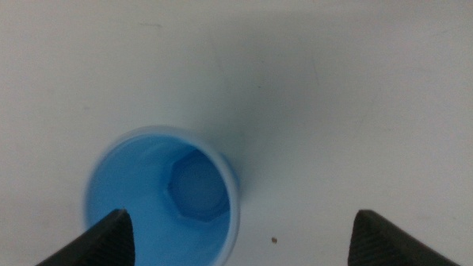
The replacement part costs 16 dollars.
gripper has to go left to reach the cup near (166,208)? Return a boolean.
true

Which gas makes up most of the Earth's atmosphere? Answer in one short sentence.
Nitrogen makes up most of the Earth's atmosphere.

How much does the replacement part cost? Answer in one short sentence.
The replacement part costs 16 dollars.

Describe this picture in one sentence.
A round blue cup-like container is seen from above on a pale surface, with two dark gripper tips at the bottom edge.

Estimate the camera's range to the cup near (166,208). In centimetres, please.
22.5 centimetres

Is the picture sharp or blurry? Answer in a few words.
Blurry and soft

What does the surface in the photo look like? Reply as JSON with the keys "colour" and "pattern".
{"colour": "pale grey", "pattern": "mostly plain"}

